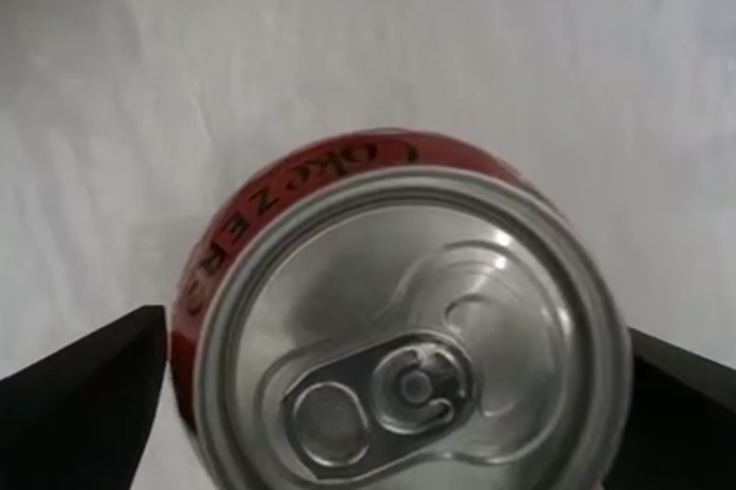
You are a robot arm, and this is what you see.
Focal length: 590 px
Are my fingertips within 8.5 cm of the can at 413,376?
Yes.
